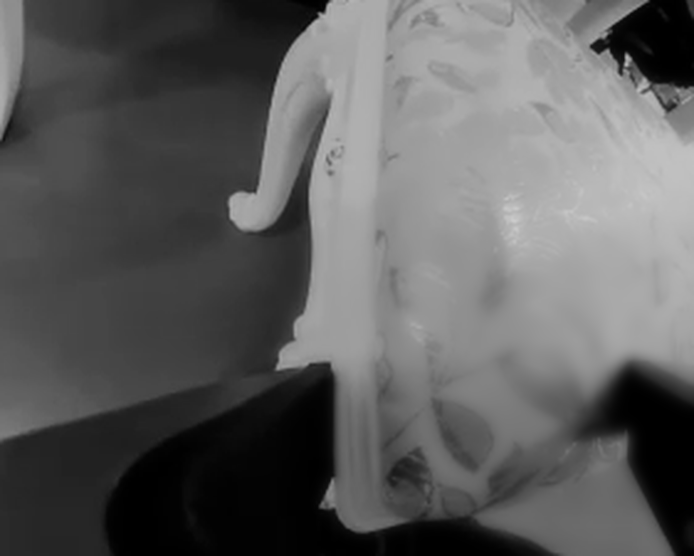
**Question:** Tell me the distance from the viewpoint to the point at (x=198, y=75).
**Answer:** ~21.3 in.

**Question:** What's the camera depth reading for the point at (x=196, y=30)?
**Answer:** ~21.7 in.

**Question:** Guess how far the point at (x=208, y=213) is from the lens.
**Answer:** ~19.9 in.

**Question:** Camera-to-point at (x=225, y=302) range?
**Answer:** ~19.2 in.

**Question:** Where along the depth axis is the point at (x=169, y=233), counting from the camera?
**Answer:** ~18.8 in.

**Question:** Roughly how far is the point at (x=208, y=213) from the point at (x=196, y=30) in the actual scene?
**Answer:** ~12.7 in.

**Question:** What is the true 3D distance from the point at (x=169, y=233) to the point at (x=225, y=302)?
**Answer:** ~4.3 in.

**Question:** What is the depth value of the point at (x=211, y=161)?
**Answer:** ~20.6 in.

